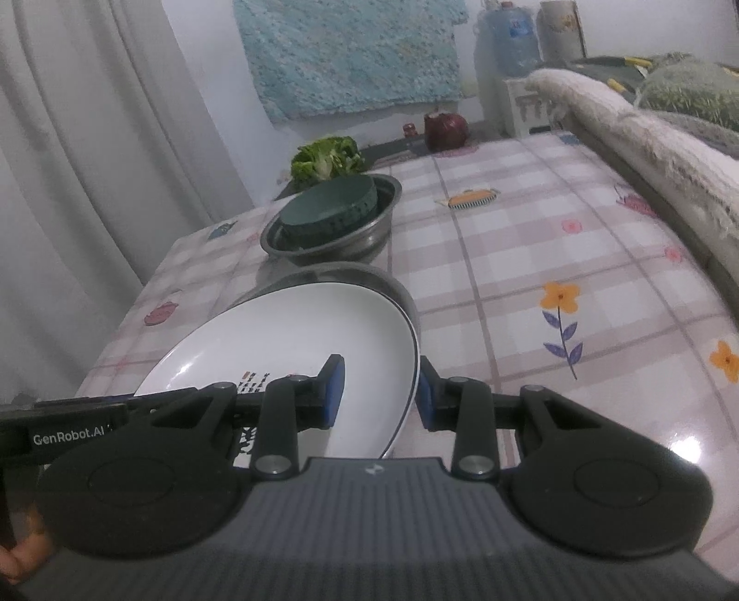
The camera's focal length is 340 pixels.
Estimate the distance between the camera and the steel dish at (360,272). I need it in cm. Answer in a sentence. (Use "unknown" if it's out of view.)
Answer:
I'd say 28.5 cm.
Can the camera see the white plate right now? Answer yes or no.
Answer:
yes
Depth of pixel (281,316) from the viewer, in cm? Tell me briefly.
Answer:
About 21.1 cm from the camera.
